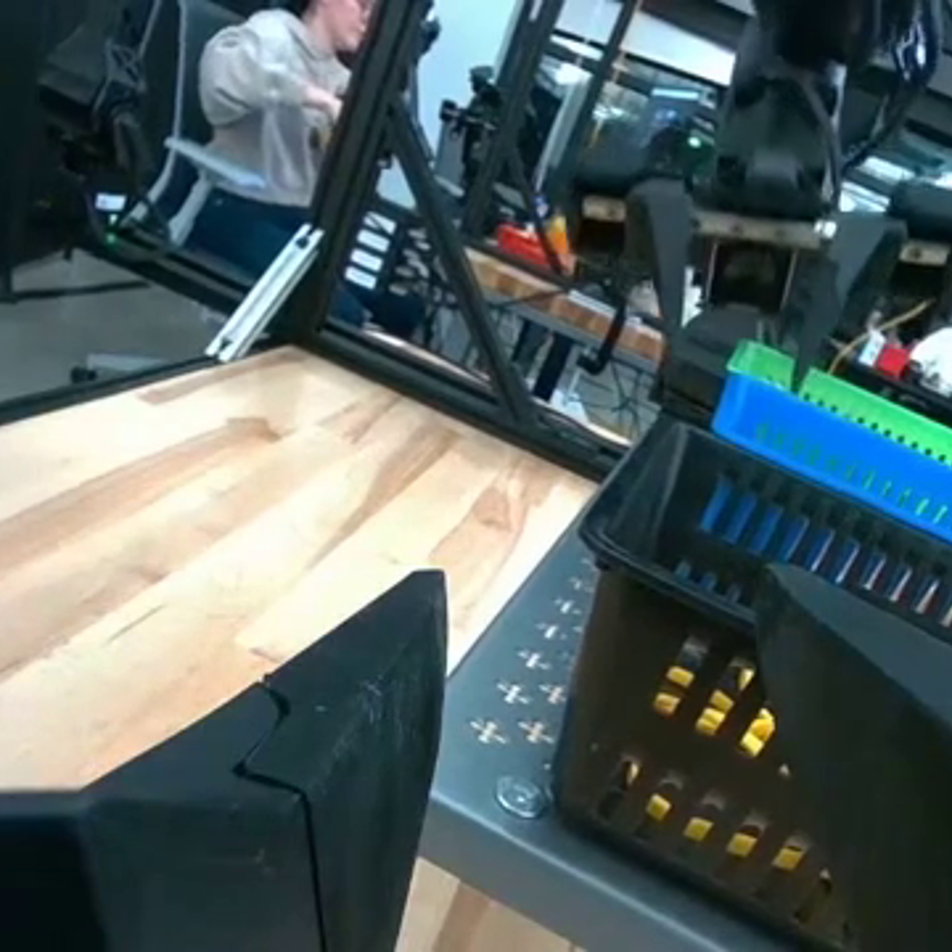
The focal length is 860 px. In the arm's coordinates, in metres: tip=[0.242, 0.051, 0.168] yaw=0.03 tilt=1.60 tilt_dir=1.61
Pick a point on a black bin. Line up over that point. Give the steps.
Black bin: pixel (635, 720)
Going straight down, the gripper lands: below the picture
Offset right in the picture ≈ 0.017 m
Offset up in the picture ≈ 0.025 m
Picture right, in the arm's axes = (cos(yaw), sin(yaw)) = (cos(0.03), sin(0.03)) = (1.000, 0.030)
Picture up, in the arm's axes = (-sin(yaw), cos(yaw)) = (-0.030, 1.000)
Move = offset right × picture right + offset up × picture up = 0.017 × (1.000, 0.030) + 0.025 × (-0.030, 1.000) = (0.016, 0.026) m
Target = tip + move = (0.242, 0.051) + (0.016, 0.026) = (0.258, 0.077) m
Distance to move = √(0.016² + 0.026²) = 0.031 m
Lined up before the move (within 0.02 m)? 0.031 ≥ 0.02, so no
